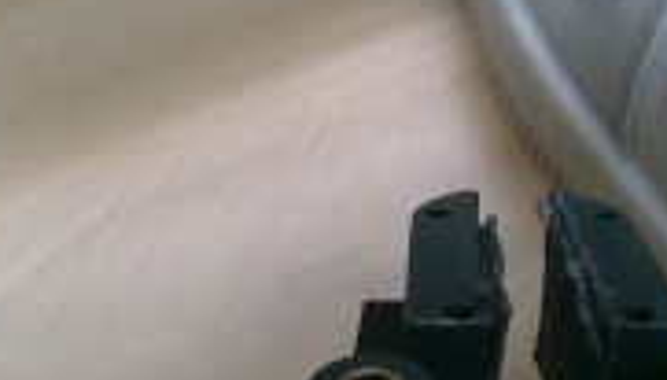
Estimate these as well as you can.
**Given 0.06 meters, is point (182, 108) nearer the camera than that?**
No.

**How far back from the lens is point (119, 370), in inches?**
4.7 inches.

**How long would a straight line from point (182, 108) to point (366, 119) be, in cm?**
3.1 centimeters.

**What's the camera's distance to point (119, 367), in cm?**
11.9 centimeters.

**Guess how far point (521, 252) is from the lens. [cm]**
11.6 centimeters.

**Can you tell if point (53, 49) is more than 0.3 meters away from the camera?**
No.

